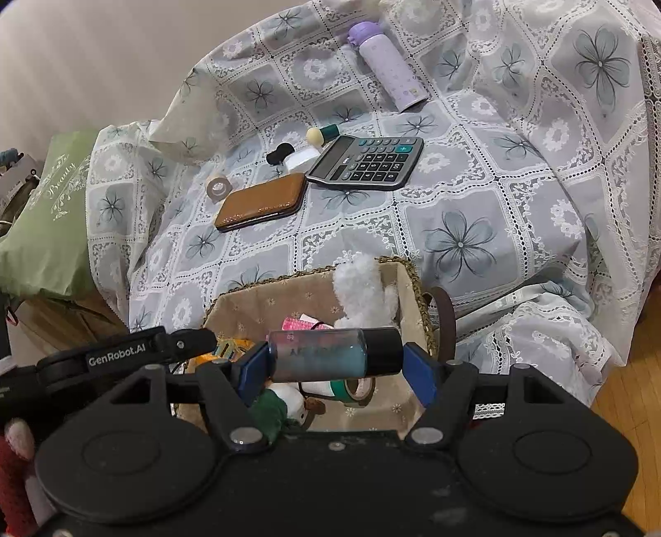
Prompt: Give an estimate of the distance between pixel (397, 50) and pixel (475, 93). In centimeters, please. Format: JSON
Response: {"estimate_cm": 15.7}

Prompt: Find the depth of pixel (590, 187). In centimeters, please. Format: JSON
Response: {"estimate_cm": 21.4}

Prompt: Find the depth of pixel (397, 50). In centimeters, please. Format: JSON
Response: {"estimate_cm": 43.7}

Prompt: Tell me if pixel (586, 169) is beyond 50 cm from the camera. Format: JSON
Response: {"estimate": false}

